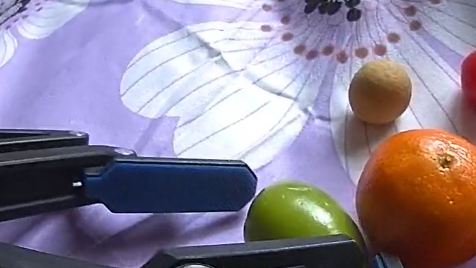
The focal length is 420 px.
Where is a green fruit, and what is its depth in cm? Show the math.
Location: (286, 210)
Opposite edges: (248, 209), (351, 216)
Size in pixels = sqrt((351 - 248)^2 + (216 - 209)^2) = 103 px
Real size: about 3.3 cm
Depth = focal length * real size / size in pixels = 420 * 3.3 / 103 = 13.5 cm
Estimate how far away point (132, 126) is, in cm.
17.6
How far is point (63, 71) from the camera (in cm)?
19.5
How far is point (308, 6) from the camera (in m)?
0.218
